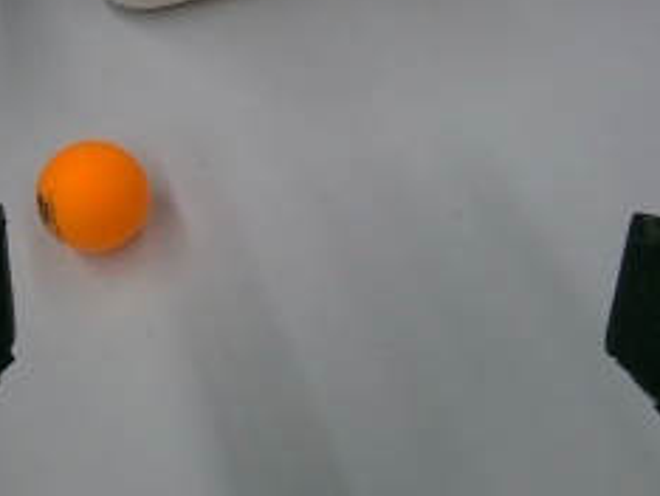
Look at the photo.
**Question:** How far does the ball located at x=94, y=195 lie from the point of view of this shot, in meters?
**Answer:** 0.208 m

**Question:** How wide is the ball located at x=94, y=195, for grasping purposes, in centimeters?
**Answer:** 3.8 cm

